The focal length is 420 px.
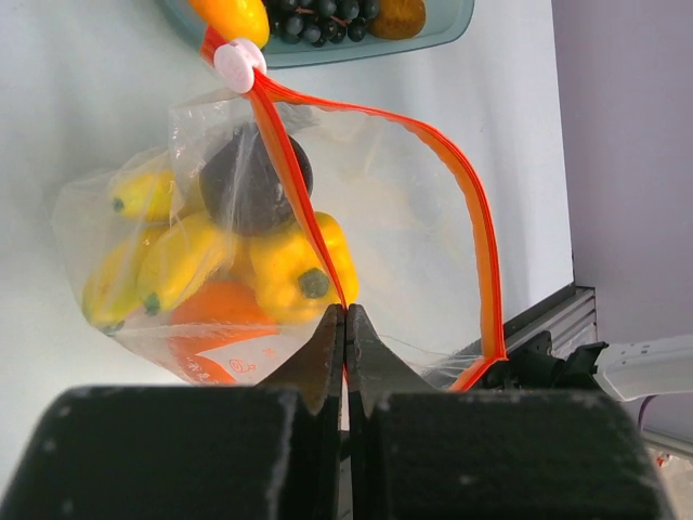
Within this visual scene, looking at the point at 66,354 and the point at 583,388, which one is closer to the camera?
the point at 66,354

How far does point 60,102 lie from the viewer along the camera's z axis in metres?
0.292

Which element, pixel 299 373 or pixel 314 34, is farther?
pixel 314 34

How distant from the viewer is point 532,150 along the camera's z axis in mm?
699

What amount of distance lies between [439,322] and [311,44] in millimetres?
356

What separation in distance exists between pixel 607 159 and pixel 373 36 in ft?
1.896

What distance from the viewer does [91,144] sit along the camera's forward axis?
0.304 meters

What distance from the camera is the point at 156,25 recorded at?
0.328 meters

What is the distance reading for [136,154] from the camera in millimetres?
322

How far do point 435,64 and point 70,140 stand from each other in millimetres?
426

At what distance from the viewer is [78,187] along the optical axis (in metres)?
0.295

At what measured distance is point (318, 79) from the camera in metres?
0.428

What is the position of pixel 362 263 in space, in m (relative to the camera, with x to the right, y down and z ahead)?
(0.013, 0.000, 0.459)

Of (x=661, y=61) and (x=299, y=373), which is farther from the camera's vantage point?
(x=661, y=61)

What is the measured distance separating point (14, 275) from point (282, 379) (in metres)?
0.289

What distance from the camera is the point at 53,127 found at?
0.951ft

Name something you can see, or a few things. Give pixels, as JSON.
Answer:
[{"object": "zipper", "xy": [478, 216]}]

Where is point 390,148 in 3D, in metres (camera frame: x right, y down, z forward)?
(0.044, -0.126, 0.464)
